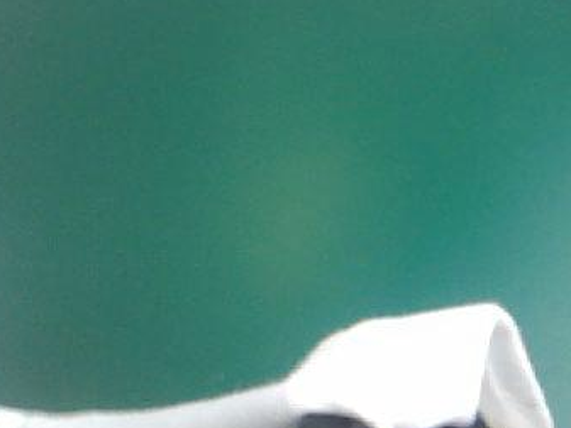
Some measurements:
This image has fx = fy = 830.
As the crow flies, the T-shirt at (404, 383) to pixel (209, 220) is five hundred fifty-three millimetres.
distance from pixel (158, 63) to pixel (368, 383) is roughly seven hundred two millimetres
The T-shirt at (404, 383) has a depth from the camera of one hundred eight millimetres.
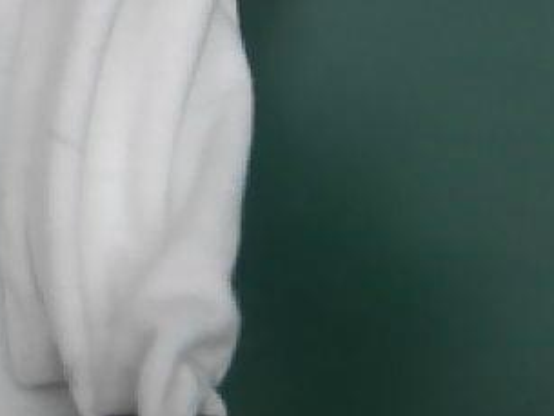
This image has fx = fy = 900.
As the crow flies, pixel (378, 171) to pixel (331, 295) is thirty-three millimetres.
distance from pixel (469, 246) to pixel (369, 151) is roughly thirty-three millimetres
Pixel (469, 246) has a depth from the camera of two hundred twenty-six millimetres.
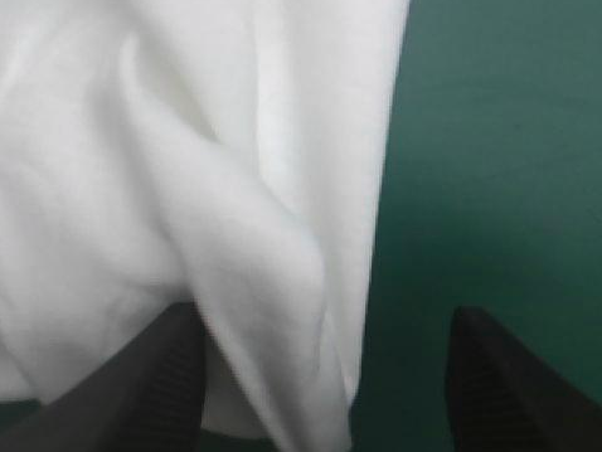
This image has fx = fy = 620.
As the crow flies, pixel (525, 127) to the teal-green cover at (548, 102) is seven millimetres.
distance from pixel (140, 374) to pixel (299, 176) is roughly fifty-six millimetres
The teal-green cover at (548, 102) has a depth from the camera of one hundred thirty-six millimetres.
